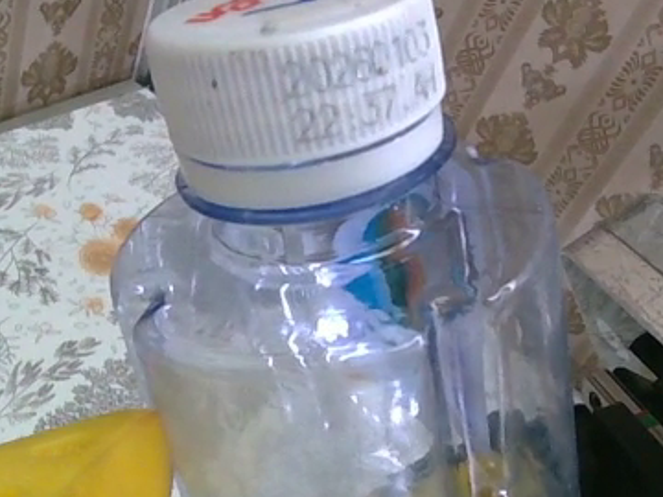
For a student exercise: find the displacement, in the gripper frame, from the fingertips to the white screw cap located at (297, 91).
Left: 1.4 cm; up: 4.7 cm; forward: 0.2 cm
